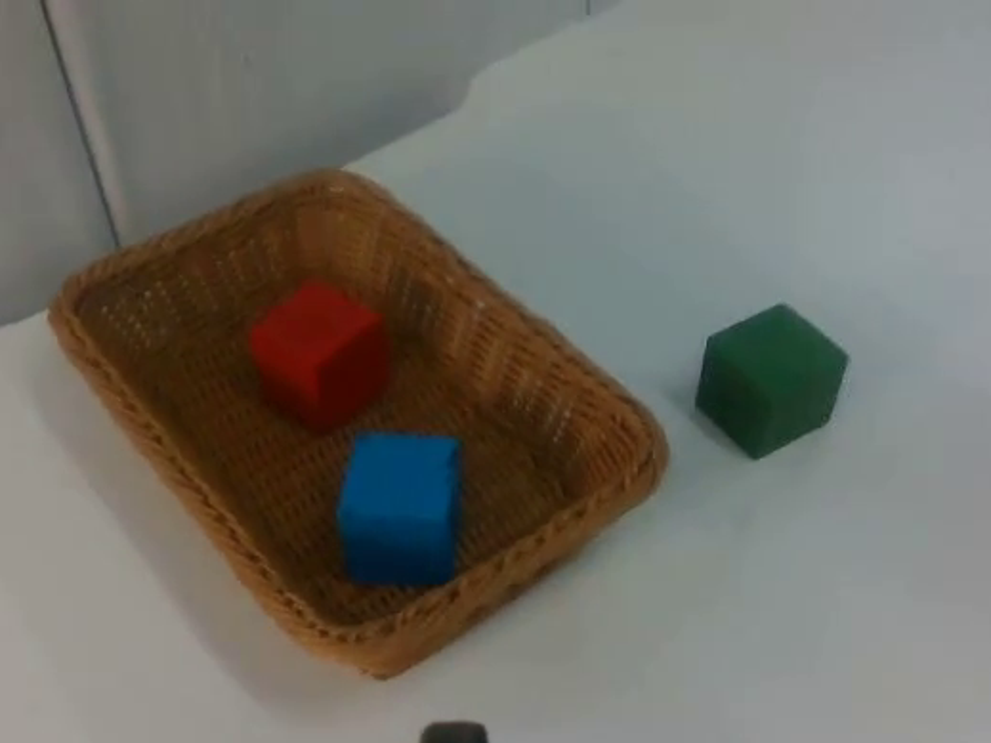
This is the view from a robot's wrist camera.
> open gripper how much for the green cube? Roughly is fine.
~74 mm
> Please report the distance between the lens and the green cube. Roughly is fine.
~573 mm
